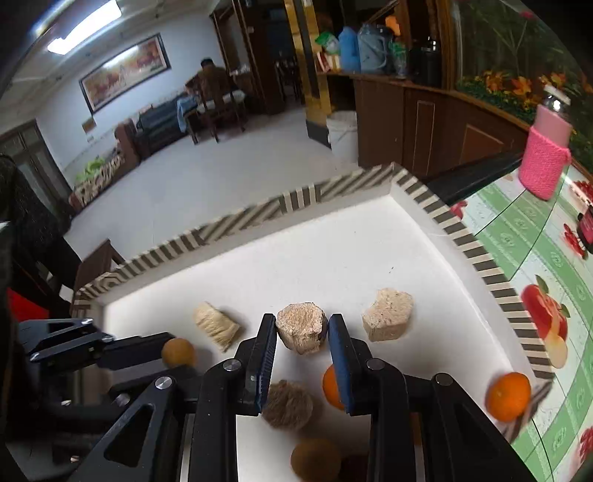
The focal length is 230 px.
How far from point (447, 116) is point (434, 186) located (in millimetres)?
1161

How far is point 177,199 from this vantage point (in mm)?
1856

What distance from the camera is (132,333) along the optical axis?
15.4cm

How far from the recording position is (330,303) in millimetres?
154

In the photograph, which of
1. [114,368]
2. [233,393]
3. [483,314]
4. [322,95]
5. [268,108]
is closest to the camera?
[233,393]

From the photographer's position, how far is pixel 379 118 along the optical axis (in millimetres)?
1143

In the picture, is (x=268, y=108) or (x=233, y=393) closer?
(x=233, y=393)

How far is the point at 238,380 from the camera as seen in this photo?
0.073m

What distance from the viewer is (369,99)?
110.0 cm

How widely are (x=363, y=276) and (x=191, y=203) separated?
1.914m

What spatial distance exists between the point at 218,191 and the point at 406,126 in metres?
1.486

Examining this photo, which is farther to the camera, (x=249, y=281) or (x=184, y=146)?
(x=184, y=146)

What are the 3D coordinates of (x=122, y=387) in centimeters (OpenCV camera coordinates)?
(-8.9, 6.2, 7.7)

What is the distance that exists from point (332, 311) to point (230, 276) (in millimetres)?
83

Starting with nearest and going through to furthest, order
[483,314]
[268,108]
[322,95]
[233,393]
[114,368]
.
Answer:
[233,393] < [114,368] < [483,314] < [322,95] < [268,108]

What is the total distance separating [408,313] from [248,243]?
0.443 feet

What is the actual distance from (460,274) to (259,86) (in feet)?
12.018

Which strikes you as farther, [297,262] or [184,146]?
[184,146]

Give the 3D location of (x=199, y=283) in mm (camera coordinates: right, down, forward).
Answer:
(-80, 16, 174)

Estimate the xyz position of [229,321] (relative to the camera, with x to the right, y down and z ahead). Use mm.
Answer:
(-43, 36, 134)

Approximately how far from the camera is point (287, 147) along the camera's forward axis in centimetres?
205.2

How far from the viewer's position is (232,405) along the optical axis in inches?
2.47

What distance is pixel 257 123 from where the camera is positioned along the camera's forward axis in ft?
9.169
